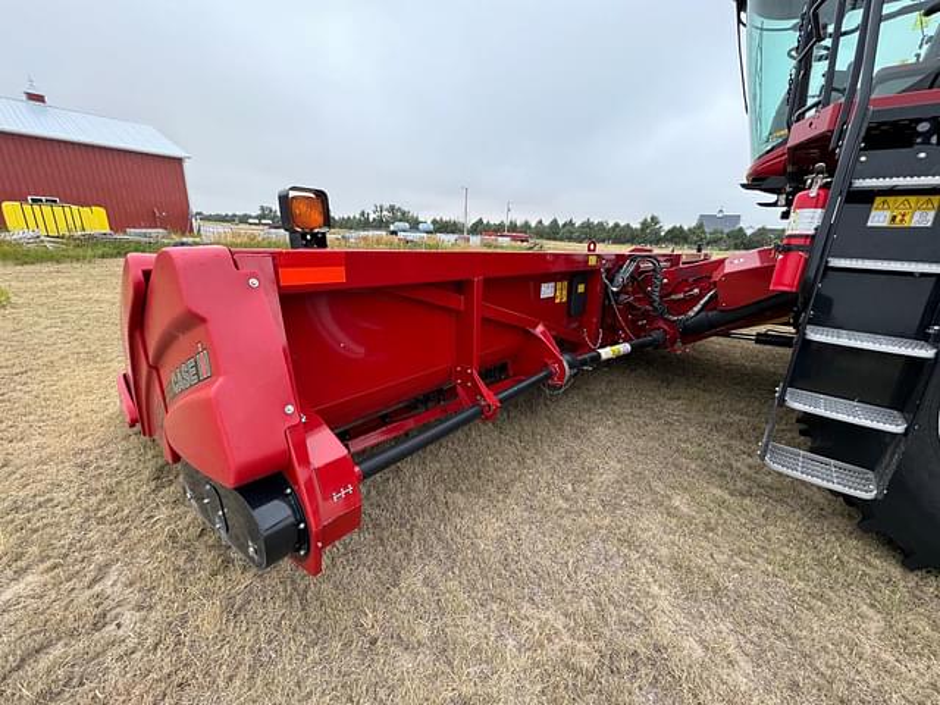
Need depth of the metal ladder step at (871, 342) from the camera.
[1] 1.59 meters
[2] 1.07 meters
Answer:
[1] 1.59 meters
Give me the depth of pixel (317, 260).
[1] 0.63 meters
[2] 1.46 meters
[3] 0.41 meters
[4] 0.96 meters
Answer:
[2] 1.46 meters
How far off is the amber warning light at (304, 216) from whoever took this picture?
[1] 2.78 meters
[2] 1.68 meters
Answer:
[2] 1.68 meters
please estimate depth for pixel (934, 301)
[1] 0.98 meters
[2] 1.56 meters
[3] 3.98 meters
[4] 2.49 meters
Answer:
[2] 1.56 meters
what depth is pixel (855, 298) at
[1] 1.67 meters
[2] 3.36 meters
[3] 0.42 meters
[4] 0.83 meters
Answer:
[1] 1.67 meters
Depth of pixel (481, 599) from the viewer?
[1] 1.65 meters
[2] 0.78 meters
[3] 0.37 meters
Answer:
[1] 1.65 meters
